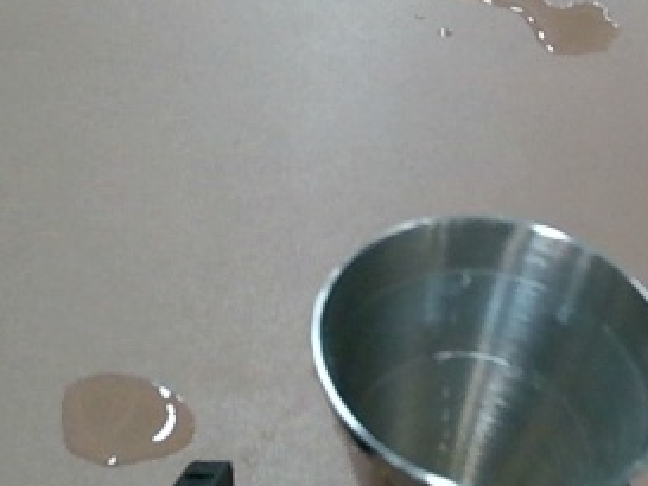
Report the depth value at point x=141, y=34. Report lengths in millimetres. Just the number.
402
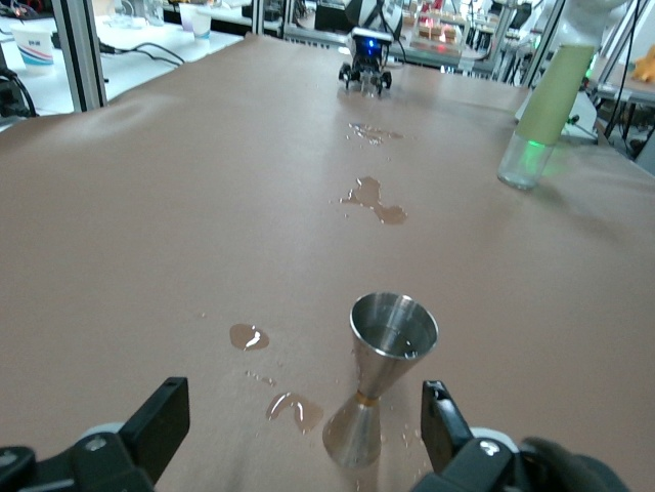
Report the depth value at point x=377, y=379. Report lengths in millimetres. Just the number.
219
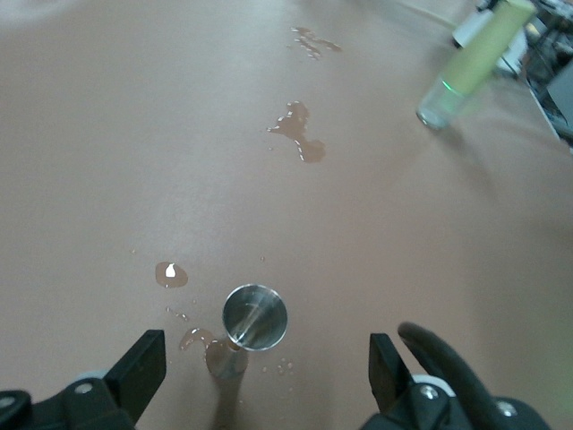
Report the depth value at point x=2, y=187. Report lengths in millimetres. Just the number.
360
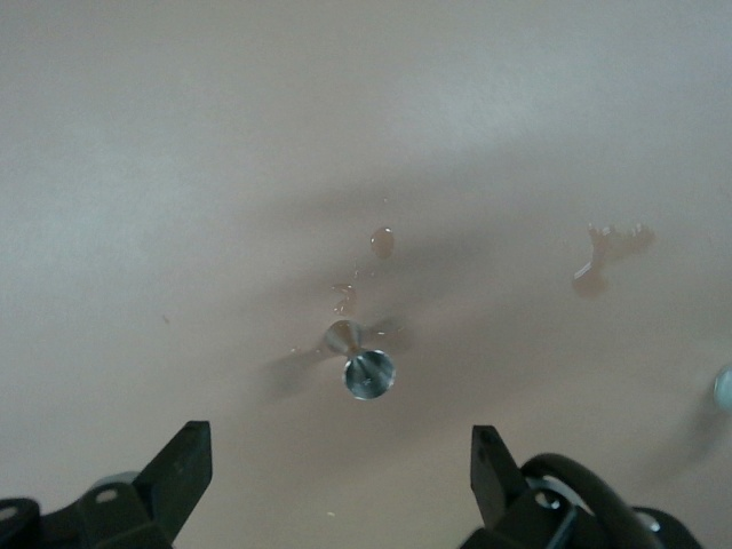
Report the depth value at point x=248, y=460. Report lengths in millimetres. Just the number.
509
